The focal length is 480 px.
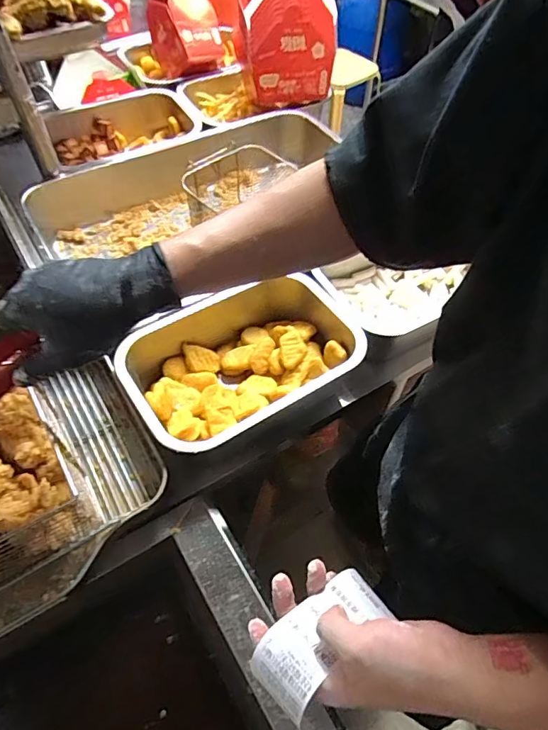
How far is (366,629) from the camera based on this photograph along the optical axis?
302mm

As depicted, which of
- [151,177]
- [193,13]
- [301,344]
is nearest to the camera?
[301,344]

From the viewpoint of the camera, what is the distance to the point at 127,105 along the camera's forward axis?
3.524ft

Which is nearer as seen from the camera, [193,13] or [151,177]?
[151,177]

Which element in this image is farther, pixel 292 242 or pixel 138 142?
pixel 138 142

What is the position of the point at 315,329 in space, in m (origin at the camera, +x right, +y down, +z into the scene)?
(0.065, -0.053, 0.740)

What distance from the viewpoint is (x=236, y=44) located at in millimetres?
1003

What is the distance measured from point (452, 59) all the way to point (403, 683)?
411mm

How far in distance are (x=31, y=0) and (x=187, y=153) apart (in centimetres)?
30.7

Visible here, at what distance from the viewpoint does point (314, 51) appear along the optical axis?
3.155ft

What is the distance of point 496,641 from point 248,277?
328mm

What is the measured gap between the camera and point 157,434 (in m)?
0.563

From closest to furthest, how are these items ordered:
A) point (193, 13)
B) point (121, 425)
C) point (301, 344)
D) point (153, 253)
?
1. point (153, 253)
2. point (121, 425)
3. point (301, 344)
4. point (193, 13)

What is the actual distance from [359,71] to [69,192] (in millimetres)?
1674

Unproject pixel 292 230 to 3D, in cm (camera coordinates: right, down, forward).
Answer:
(1.6, -10.7, 39.1)

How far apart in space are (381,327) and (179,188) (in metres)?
0.499

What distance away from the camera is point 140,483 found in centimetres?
59.8

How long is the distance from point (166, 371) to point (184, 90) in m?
0.713

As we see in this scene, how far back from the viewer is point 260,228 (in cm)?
38.5

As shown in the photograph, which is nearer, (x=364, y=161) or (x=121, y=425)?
(x=364, y=161)

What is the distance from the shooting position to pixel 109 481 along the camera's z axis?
0.603 m

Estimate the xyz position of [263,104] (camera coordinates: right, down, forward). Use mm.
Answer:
(-19, -531, 1014)

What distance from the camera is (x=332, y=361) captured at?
69.9 centimetres
